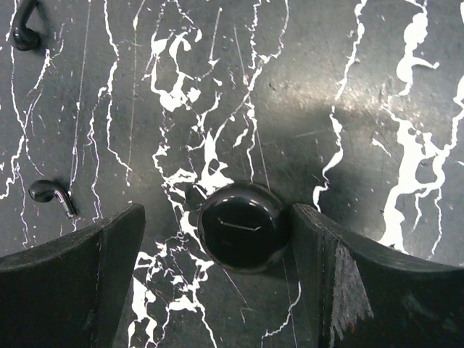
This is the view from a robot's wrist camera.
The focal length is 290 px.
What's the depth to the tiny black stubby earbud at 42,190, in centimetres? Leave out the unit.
18.4
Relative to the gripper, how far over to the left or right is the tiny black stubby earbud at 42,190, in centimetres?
left 11.5
